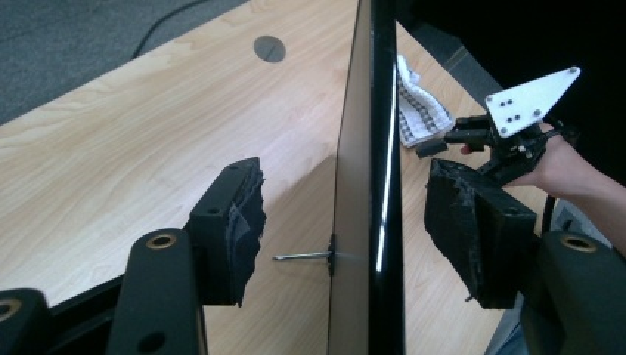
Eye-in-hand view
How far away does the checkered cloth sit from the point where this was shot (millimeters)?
approx. 480 millimeters
